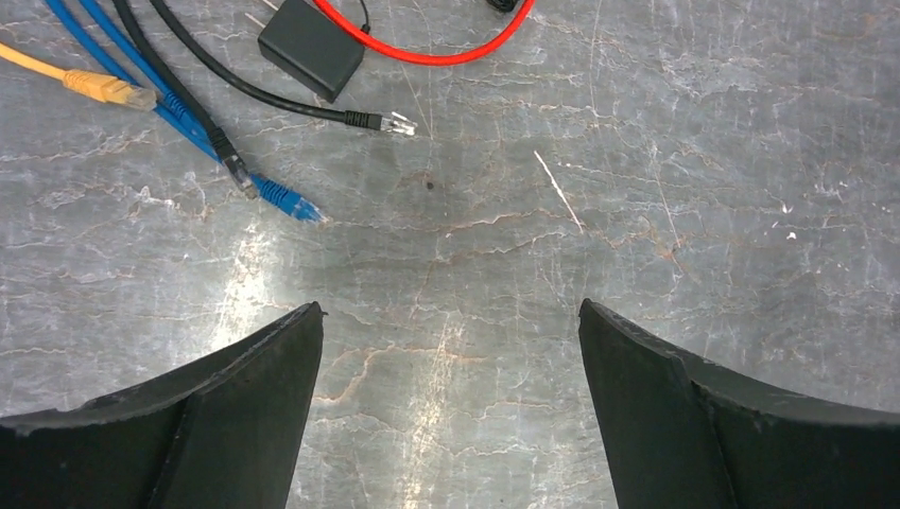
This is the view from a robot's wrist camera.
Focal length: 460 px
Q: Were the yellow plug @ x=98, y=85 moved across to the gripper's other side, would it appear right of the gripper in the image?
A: Yes.
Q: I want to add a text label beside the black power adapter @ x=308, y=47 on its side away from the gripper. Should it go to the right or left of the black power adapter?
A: Left.
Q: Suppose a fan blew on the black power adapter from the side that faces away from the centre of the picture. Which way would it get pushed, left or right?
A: Right.
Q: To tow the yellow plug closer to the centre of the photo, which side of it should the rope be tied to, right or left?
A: Right.
